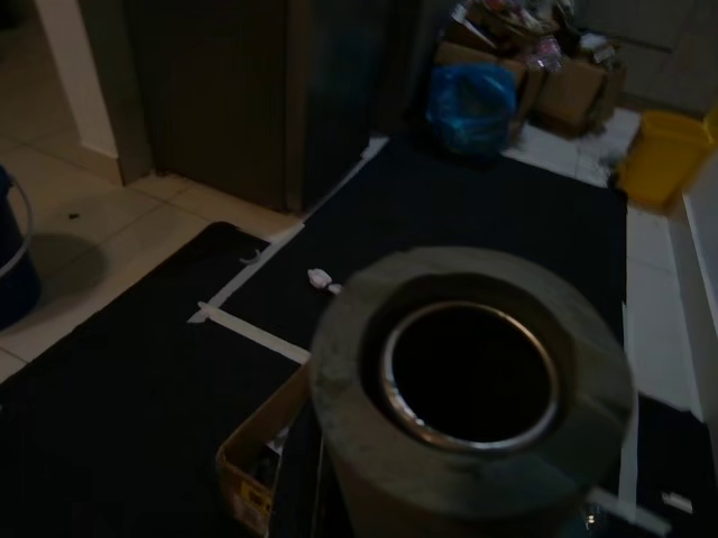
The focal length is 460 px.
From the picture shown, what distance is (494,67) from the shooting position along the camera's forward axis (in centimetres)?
142.9

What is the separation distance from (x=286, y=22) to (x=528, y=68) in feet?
2.994

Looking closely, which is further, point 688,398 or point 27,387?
point 688,398

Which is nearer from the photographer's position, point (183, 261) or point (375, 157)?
point (183, 261)

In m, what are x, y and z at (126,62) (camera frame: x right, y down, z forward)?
(-0.535, -0.468, 1.038)

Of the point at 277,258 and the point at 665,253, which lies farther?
the point at 665,253

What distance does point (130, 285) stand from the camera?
3.016 feet

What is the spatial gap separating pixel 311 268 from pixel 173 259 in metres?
0.299

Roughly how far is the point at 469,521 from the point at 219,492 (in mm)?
660

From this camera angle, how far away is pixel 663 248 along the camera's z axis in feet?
4.146

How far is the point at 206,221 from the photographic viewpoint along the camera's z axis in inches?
43.66

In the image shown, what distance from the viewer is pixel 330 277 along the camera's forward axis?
971mm

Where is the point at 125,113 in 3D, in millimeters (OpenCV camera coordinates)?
(-566, -368, 1093)

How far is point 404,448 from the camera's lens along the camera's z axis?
0.233ft

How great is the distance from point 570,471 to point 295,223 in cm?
109.9

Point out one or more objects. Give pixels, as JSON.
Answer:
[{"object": "grey hollow tube", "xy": [471, 381]}]

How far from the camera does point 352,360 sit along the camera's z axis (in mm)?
79

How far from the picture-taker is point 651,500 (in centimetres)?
70.5
